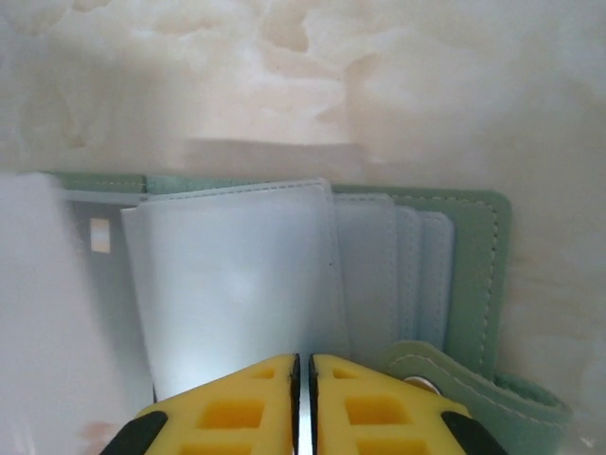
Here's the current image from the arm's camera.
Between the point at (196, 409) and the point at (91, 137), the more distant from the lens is the point at (91, 137).
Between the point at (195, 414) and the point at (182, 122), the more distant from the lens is the point at (182, 122).
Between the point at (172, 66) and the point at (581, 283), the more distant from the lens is the point at (172, 66).
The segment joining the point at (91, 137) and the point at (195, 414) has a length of 10 centimetres.
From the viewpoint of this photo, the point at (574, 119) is 7 centimetres away.
